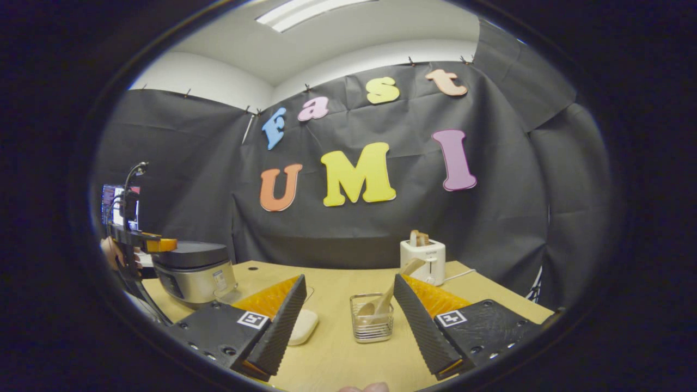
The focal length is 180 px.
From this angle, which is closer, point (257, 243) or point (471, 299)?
point (471, 299)

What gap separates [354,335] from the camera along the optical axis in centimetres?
26.7

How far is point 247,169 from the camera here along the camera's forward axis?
1.159 metres

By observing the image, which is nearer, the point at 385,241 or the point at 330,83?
the point at 385,241

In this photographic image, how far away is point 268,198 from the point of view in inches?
40.75

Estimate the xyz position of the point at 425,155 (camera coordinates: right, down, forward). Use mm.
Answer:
(342, -273, 689)

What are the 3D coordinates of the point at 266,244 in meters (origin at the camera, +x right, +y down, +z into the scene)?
(-0.497, 0.233, 1.017)

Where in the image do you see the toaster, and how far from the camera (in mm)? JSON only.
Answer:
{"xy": [413, 252], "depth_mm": 513}

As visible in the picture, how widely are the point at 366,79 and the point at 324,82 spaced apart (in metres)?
0.371

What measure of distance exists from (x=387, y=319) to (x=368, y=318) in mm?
36

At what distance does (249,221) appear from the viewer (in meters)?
1.066

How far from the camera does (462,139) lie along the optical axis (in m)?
0.615

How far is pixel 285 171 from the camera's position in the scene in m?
1.020

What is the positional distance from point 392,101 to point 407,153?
0.402 m

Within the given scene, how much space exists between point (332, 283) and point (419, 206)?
1.641 feet

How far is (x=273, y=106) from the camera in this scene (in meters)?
1.212

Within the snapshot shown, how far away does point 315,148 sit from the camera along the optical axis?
0.961 m

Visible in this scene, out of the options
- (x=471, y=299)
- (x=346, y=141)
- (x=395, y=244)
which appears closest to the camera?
(x=471, y=299)
